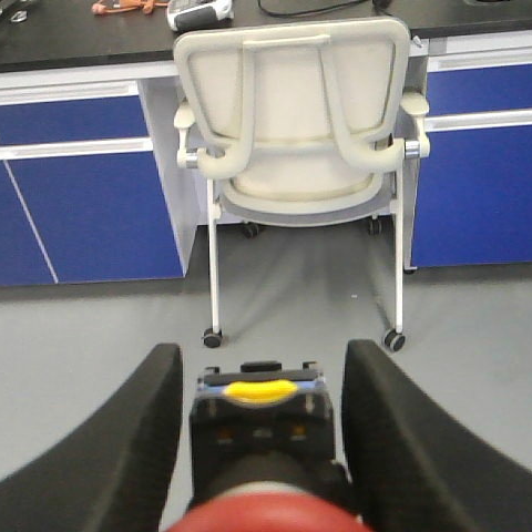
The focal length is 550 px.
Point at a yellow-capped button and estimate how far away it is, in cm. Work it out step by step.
Pixel: (268, 394)
Edges: (224, 393), (297, 389)
Span in pixels = √((297 − 224)² + (393 − 389)²) = 73 px
Actual span ≈ 1.4 cm
Distance from the camera = focal length × actual span / span in pixels = 550 × 1.4 / 73 = 10.5 cm
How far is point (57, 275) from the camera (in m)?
1.742
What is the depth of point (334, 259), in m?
1.787
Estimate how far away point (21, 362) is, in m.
1.614
